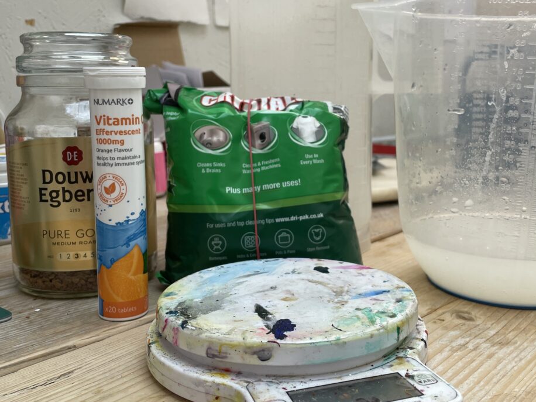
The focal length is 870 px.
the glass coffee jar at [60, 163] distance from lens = 0.544 meters
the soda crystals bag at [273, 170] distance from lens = 0.574 meters
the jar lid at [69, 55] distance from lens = 0.556 meters
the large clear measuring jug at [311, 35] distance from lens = 0.639 meters
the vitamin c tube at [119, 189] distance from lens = 0.511 meters
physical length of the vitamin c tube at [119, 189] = 0.148 meters
